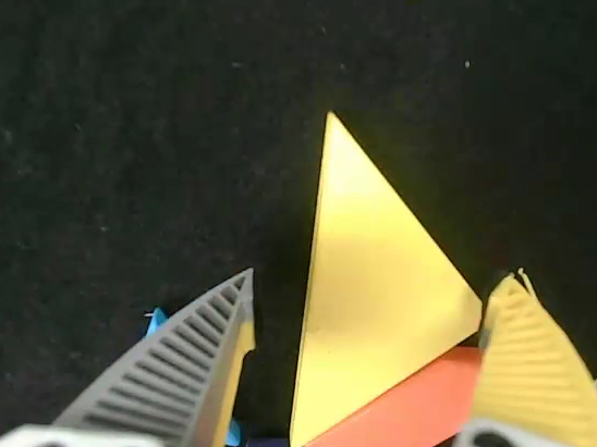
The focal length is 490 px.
Camera distance of the yellow triangle near (377, 214), in inches? Reply in plain English.
About 4.3 in from the camera.
Next, the distance between the yellow triangle near (377, 214) and point (222, 106). Use inches. Reply in plain English.
I get 1.6 in.
Point (582, 336) and point (171, 115): distance, in inches? Reply in plain English.
They're about 4.7 in apart.
Guess how far point (222, 106) is from the lens. Use inches. Reply in plain English.
That's 4.1 in.
Taking depth into account, what's the distance between point (357, 189) and point (311, 3), in inches? Reply in plain English.
The distance is about 1.6 in.
